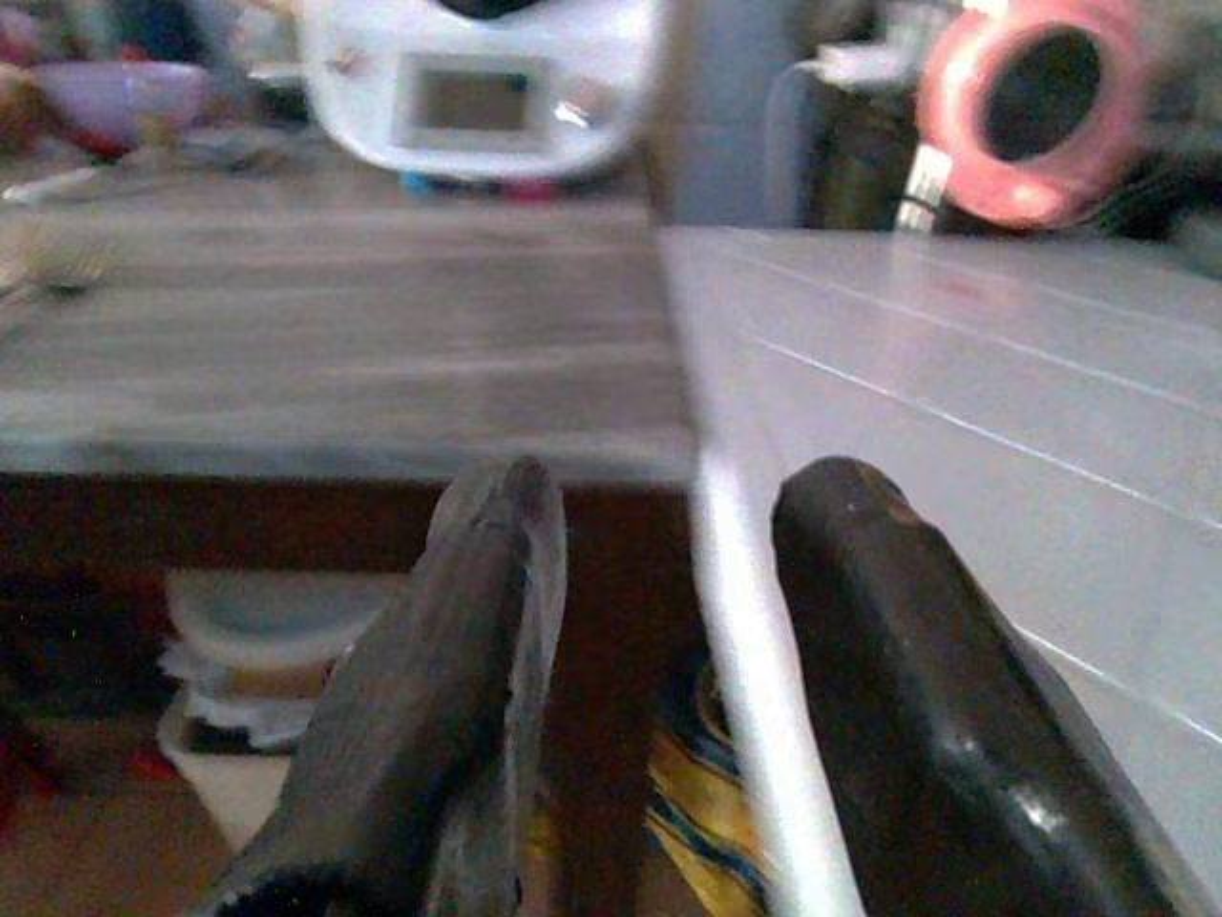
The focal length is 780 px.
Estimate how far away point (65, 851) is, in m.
0.882
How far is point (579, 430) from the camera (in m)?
0.317
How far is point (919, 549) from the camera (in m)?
0.075
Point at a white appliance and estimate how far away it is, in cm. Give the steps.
Position in the image: (537, 90)
Edges: (310, 89), (653, 89)
Span in the image = 653 - 310 = 343 px
Actual span ≈ 27.7 cm
Depth = focal length × actual span / span in the image = 780 × 27.7 / 343 = 63.0 cm
